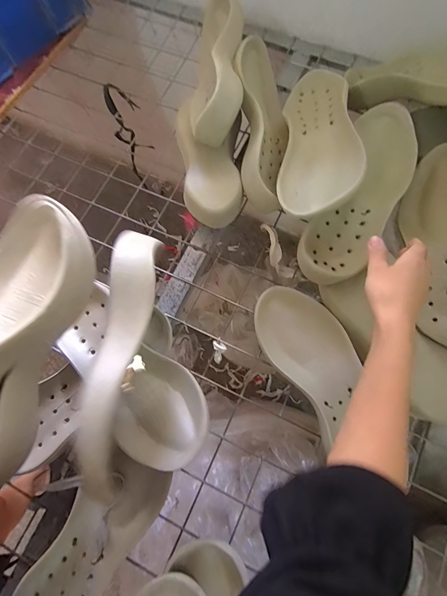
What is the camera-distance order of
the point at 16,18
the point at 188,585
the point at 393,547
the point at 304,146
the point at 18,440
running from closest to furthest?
the point at 393,547, the point at 18,440, the point at 188,585, the point at 304,146, the point at 16,18

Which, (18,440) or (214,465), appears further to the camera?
(214,465)

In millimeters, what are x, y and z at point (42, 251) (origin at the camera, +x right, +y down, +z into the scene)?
(-192, -50, 305)

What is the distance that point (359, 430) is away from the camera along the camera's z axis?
0.269 m

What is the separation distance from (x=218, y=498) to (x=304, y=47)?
3.118 ft

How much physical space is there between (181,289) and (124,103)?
466 millimetres

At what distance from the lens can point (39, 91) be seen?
2.005 feet

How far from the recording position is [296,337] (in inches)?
18.17

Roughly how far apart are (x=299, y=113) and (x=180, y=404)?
0.513 metres

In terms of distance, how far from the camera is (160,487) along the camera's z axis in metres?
0.392

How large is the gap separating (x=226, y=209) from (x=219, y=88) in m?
0.167

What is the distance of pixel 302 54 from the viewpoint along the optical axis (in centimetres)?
60.1

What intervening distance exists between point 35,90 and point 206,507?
937mm

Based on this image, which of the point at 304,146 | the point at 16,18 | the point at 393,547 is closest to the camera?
the point at 393,547

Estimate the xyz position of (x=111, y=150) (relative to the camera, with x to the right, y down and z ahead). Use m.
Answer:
(-0.293, -0.385, 0.749)

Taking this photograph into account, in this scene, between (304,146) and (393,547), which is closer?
(393,547)

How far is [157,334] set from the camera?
0.440m

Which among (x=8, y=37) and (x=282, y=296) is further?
(x=8, y=37)

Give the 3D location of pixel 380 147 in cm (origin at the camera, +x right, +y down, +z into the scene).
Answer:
(25.6, -24.6, 46.8)

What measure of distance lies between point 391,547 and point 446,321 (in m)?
0.316

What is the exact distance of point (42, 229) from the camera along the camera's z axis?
30.4 centimetres

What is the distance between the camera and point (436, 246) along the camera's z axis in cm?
43.8

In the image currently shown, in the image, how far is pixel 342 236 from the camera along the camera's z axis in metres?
0.435
